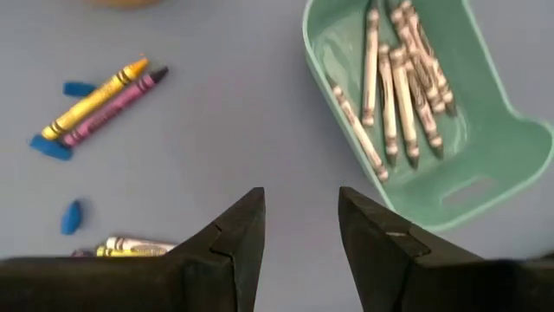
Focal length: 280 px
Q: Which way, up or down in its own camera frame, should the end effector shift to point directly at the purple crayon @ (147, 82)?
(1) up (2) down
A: (1) up
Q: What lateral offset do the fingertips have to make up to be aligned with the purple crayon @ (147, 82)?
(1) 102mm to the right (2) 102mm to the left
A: (2) 102mm to the left
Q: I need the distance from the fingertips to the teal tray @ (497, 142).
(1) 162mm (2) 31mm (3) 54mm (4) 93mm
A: (1) 162mm
